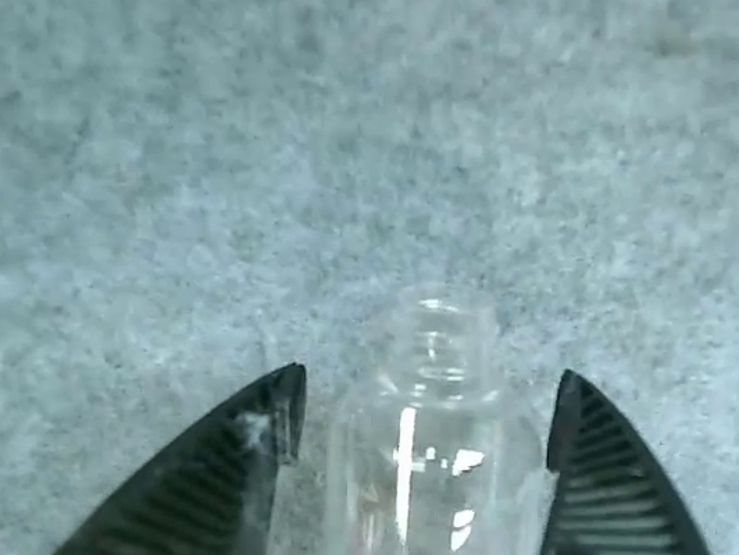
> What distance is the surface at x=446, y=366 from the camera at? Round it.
~13 cm
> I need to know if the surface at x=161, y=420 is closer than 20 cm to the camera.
yes
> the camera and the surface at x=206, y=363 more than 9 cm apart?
yes
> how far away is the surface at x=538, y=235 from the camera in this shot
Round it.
~13 cm
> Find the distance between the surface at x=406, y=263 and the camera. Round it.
~13 cm
